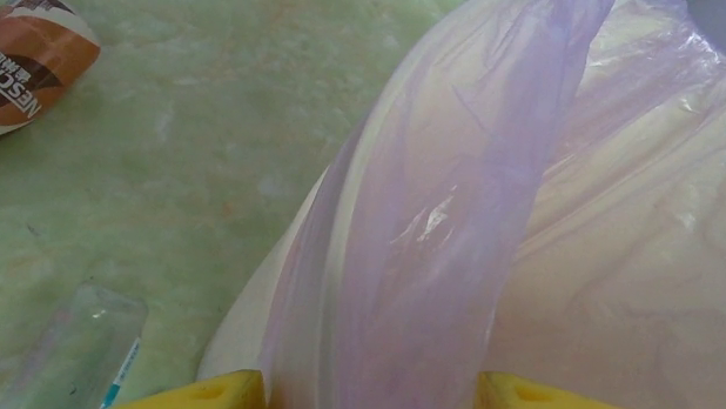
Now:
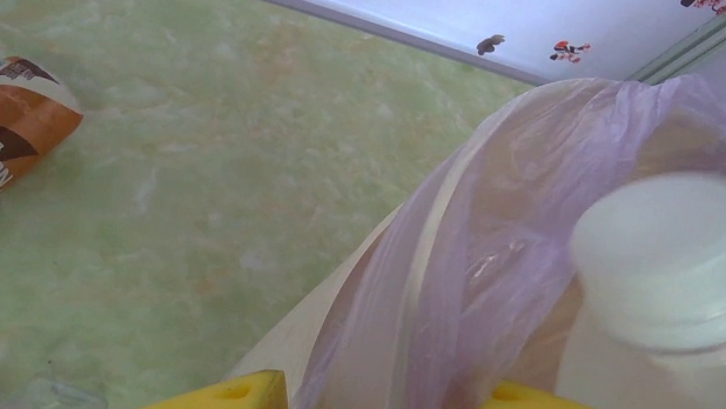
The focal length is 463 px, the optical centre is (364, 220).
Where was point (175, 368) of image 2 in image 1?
[204, 284]
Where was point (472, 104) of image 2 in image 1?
hidden
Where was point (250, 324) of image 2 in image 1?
[271, 245]
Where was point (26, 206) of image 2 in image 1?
[55, 137]
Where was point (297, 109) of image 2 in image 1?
[305, 42]
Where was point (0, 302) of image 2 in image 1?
[42, 225]
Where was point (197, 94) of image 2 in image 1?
[207, 28]
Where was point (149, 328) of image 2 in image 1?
[178, 248]
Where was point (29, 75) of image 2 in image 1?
[48, 6]
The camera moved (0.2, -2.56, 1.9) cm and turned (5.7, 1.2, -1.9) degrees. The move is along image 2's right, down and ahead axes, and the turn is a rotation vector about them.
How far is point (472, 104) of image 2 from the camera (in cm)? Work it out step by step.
Same point in image 1: hidden, so can't triangulate
Depth ~ 62.5 cm
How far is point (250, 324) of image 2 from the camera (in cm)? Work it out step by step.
Same point in image 1: (271, 245)
Lens distortion: small
Corrected for the turn = (271, 245) rotated by (-5.7, -1.2, 1.9) degrees = (258, 288)
Parallax in y = 288 - 324 = -36 px
Pixels from centre = 288 - 220 = 68 px
Depth = (focal length * move down - pixels from centre * move ahead) / parallax = (463 * (-2.56) - 68 * 1.9) / (-36) = (-1185.28 - 129.2) / (-36) = -1314.48 / (-36) = 36.5 cm
